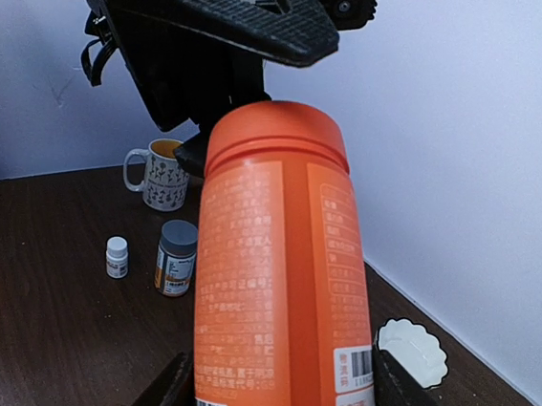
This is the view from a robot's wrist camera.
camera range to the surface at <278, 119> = 0.094 m
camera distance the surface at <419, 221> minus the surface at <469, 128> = 0.100 m
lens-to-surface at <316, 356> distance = 0.067 m
